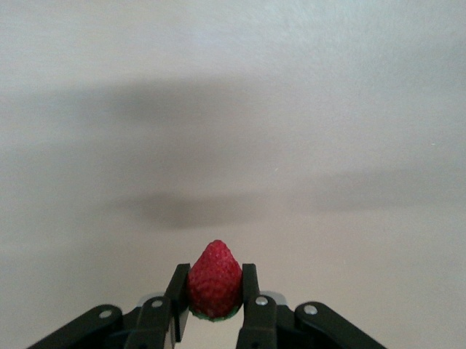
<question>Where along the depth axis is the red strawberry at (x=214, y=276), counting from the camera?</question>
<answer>13 cm</answer>
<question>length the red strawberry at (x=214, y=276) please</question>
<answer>4 cm</answer>
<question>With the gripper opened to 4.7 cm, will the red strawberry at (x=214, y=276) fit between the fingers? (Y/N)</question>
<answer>Y</answer>
